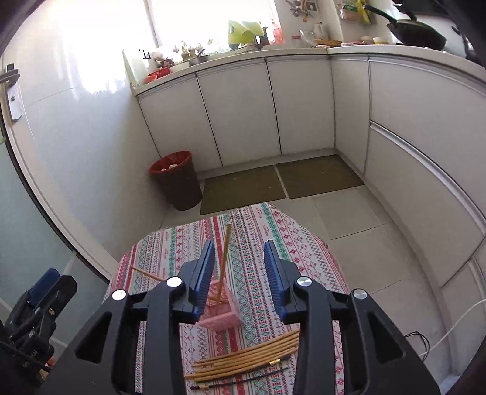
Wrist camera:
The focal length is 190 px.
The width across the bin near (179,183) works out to 20.9 centimeters.
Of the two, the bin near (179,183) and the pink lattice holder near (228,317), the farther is the bin.
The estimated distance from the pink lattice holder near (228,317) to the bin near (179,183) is 83.3 centimeters.
